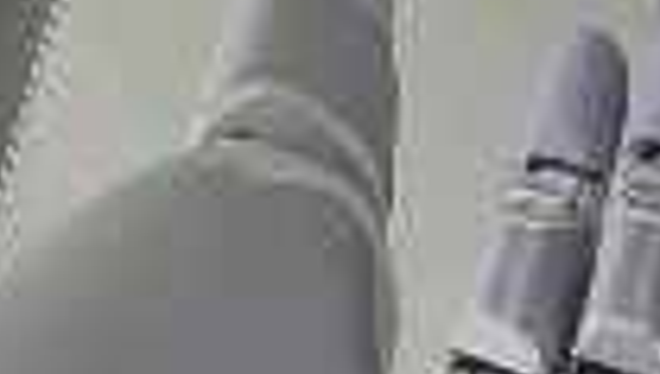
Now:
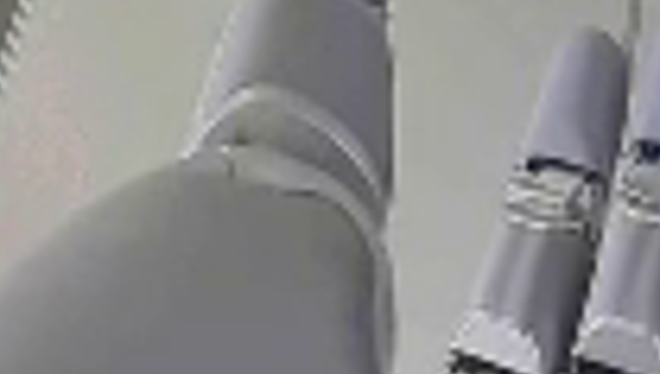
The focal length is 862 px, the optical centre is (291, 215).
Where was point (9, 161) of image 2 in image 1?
[41, 171]
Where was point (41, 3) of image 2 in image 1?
[71, 15]
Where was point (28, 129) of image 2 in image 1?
[61, 141]
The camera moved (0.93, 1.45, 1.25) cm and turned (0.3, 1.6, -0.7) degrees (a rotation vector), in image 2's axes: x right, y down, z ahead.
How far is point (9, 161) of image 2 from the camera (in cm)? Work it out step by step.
Match in image 1: (41, 171)
Lens distortion: too large to triangulate
Estimated depth ≈ 119.3 cm
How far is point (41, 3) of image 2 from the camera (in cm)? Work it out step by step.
Match in image 1: (71, 15)
Lens distortion: too large to triangulate
Estimated depth ≈ 122.5 cm
